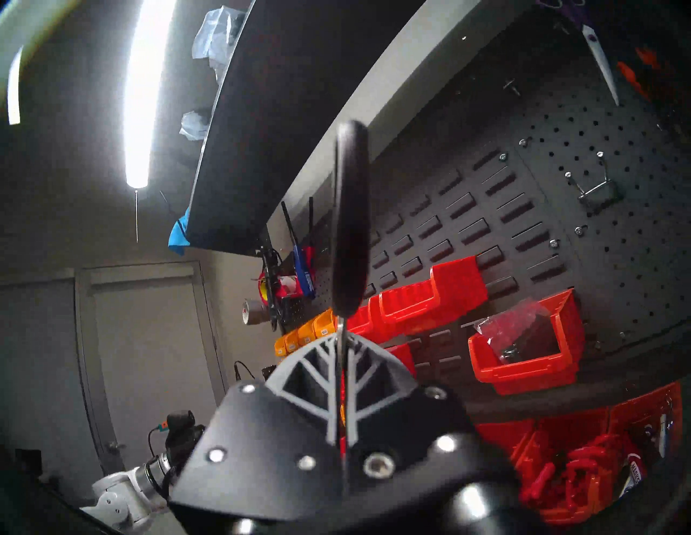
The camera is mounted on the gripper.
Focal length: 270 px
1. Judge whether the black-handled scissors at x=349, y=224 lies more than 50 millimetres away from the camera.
Yes.
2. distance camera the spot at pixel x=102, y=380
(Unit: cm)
Around 169.5 centimetres.
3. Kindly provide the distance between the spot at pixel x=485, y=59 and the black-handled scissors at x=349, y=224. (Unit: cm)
About 49.9 centimetres apart.
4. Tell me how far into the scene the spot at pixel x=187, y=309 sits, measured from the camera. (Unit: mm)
It's roughly 2313 millimetres from the lens.
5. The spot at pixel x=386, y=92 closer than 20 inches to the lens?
No.
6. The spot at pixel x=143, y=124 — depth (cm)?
Somewhere near 61.7 centimetres.
